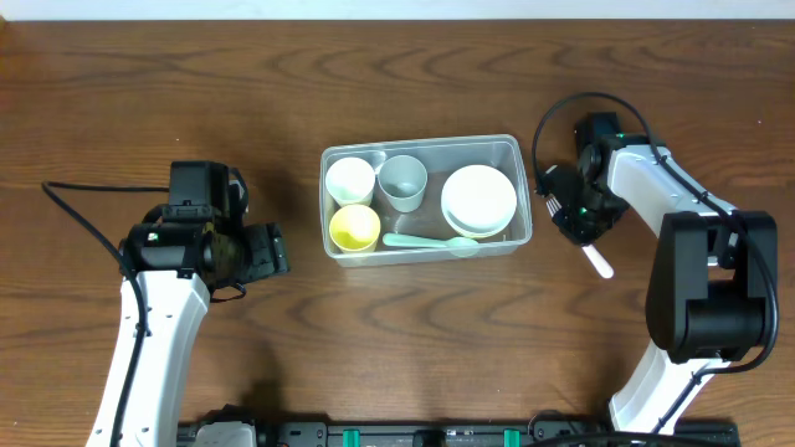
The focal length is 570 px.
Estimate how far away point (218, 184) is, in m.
0.60
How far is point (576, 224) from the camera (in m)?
0.85
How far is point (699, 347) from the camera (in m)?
0.51
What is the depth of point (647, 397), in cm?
60.4
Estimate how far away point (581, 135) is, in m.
0.80
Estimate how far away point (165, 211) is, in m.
0.57
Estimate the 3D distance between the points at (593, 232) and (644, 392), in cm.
28.5
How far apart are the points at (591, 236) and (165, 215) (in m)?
0.59
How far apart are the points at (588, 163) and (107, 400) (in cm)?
57.5
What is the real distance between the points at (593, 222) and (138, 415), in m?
0.64
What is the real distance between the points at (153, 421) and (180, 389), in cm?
5.2
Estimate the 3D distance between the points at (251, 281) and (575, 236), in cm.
46.9
